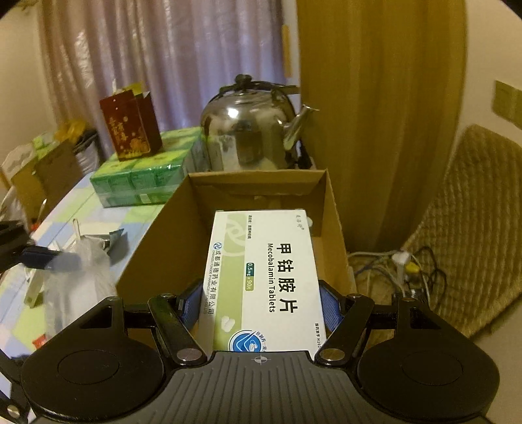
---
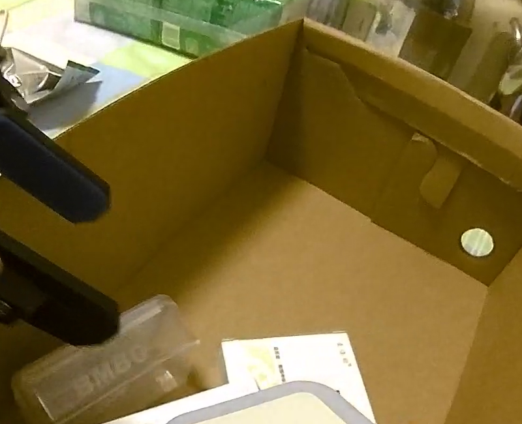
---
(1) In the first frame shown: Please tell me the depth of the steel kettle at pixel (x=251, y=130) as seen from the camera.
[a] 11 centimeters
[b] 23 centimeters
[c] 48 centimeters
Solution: c
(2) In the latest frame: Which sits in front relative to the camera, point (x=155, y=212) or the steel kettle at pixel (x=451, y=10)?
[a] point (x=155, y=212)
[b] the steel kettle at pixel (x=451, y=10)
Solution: a
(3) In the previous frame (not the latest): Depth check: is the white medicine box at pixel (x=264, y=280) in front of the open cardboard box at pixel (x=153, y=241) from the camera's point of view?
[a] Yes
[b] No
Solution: a
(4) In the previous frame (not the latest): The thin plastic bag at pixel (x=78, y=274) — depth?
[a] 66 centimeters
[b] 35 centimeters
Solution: b
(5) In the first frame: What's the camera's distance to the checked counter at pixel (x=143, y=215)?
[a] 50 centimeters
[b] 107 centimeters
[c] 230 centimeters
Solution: a
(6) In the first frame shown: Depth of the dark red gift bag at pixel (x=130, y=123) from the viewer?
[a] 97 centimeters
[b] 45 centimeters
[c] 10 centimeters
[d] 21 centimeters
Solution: b
